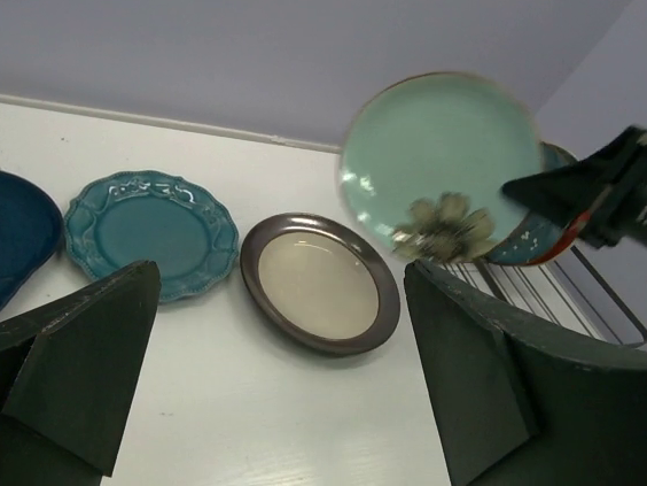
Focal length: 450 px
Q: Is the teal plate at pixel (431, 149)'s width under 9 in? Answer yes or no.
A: Yes.
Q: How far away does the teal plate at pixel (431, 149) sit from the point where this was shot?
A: 47 cm, roughly.
